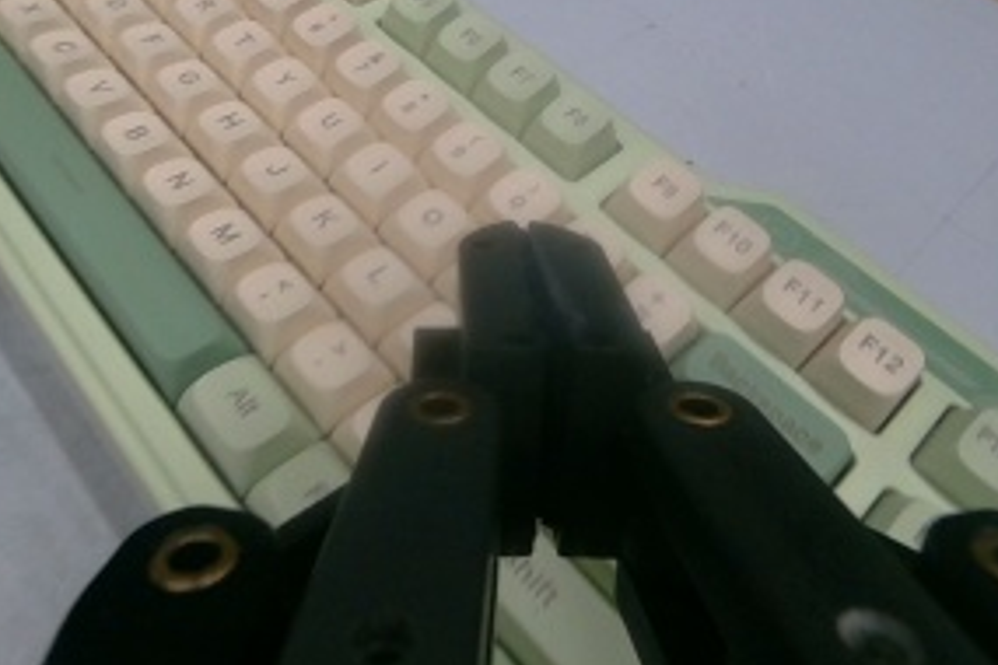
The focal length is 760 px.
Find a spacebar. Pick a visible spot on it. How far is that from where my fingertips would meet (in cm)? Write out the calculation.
Where the fingertips would meet: pixel (520, 310), depth ≈ 11.2 cm
Spacebar: pixel (176, 330), depth ≈ 14.8 cm
Forward = object depth − fingertip depth = 14.8 − 11.2 = 3.6 cm
Right of the fingertips ≈ -6.4 cm
Down from the fingertips ≈ 0.6 cm
Straight-line distance = √(forward² + right² + down²) = √(3.6² + (-6.4)² + 0.6²) = 7.4 cm
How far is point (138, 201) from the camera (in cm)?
17.1
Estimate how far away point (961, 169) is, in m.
0.255
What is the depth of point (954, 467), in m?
0.143
